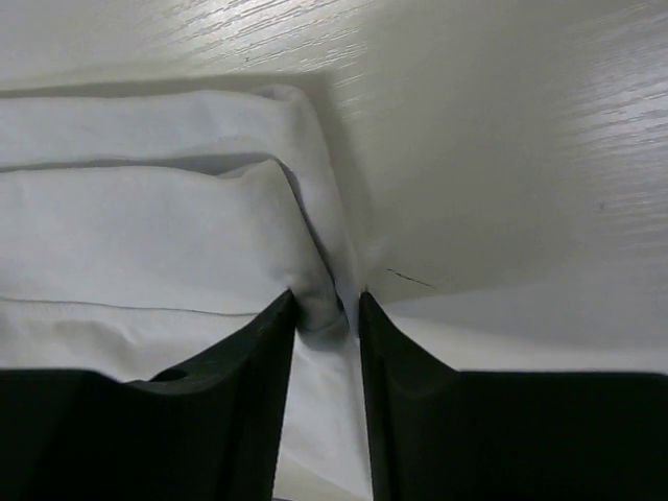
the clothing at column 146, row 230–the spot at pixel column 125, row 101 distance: 51 millimeters
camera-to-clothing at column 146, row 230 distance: 152 millimeters
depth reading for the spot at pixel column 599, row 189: 101 millimeters
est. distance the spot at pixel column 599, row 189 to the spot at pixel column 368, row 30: 68 millimeters
